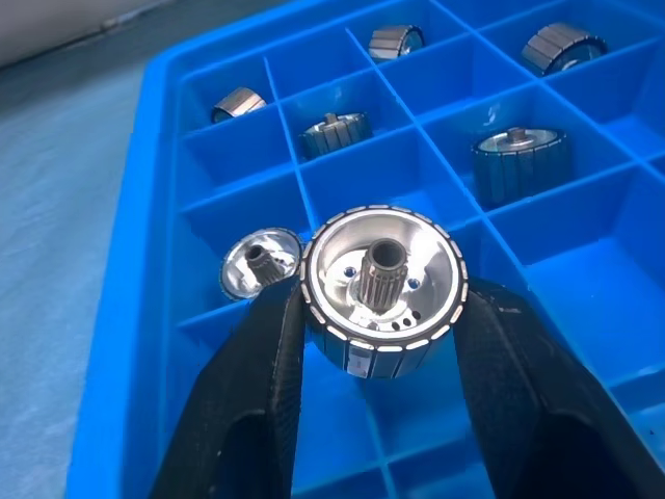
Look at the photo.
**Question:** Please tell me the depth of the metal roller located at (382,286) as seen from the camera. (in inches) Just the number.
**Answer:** 4

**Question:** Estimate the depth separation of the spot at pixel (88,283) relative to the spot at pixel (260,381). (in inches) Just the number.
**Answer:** 6

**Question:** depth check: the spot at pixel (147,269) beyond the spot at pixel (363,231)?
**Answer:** Yes.

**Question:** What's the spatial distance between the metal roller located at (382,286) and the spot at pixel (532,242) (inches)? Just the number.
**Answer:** 3

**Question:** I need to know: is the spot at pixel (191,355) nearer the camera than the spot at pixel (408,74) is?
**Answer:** Yes.

